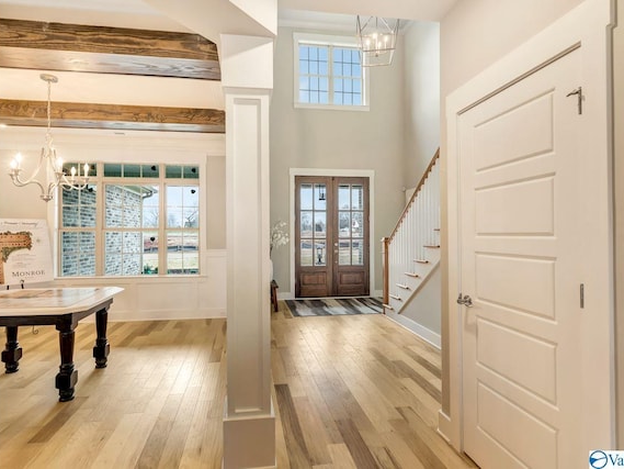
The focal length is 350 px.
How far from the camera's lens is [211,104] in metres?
4.38

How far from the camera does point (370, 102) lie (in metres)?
7.39

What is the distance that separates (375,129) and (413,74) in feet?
4.16

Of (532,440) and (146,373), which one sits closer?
(532,440)

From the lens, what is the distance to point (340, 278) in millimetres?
7234

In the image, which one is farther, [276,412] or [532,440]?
[276,412]

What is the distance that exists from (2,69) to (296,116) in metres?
4.67

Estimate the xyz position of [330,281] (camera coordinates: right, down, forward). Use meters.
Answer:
(0.38, 0.96, 7.19)

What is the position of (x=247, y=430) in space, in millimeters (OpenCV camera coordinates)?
(-342, 1030, 1856)

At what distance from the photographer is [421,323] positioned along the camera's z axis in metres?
4.40

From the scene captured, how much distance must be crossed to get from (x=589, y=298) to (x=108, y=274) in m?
5.70

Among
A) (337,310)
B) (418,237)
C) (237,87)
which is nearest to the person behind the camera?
(237,87)

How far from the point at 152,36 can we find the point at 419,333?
413cm

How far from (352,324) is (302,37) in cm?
576

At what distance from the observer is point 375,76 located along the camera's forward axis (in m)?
7.43

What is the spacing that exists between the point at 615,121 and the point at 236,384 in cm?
197

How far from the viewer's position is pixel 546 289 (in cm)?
149

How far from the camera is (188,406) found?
8.66 feet

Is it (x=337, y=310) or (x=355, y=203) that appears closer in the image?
(x=337, y=310)

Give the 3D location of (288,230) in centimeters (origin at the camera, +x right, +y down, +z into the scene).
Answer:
(-46, -9, 701)

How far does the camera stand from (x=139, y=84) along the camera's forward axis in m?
3.76

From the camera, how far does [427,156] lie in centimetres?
654

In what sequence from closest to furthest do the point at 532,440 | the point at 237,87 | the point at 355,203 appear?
the point at 532,440 < the point at 237,87 < the point at 355,203
